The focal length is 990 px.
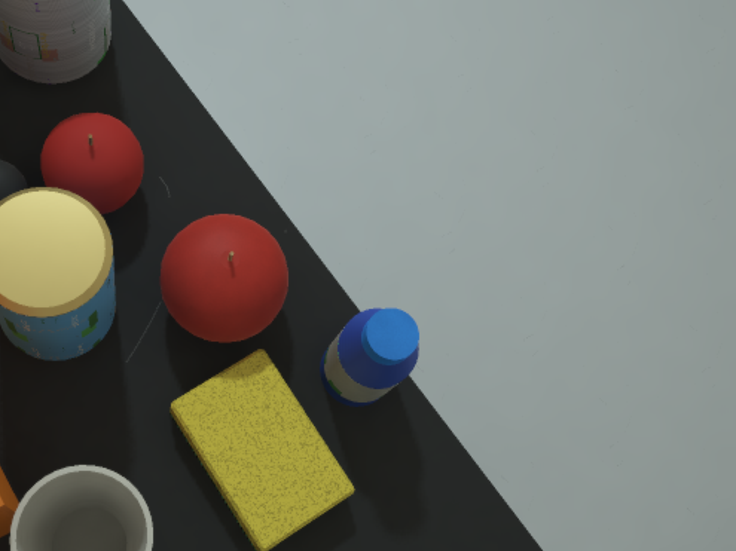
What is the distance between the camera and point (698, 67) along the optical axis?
1.543 metres

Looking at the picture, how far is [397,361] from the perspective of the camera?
557mm

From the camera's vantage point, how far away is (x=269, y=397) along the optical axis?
1.966 ft

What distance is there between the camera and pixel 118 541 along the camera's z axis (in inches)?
22.57

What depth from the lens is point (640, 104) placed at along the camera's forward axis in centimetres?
150.0

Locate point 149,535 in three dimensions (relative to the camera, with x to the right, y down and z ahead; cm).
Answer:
(-11.1, 13.2, 49.0)

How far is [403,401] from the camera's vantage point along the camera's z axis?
0.646 m

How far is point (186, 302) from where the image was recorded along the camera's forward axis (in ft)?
1.879

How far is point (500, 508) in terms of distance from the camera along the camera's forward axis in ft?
2.094

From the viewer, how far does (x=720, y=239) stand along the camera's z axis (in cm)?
145.8
